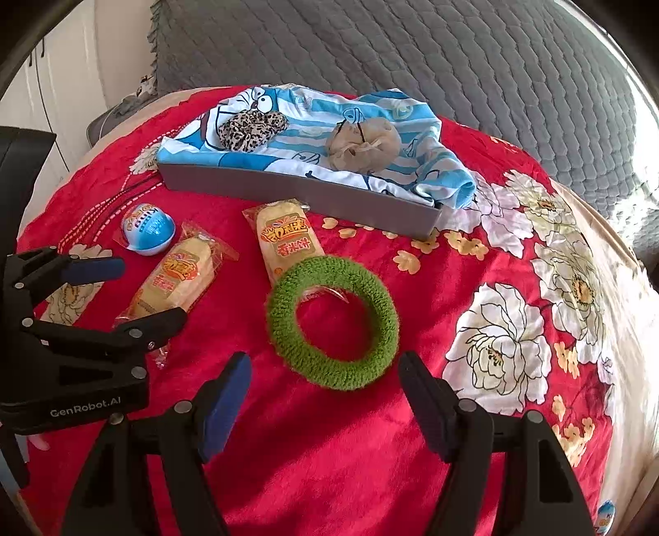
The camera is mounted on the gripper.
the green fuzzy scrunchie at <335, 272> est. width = 77 mm
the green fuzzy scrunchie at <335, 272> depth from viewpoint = 141 mm
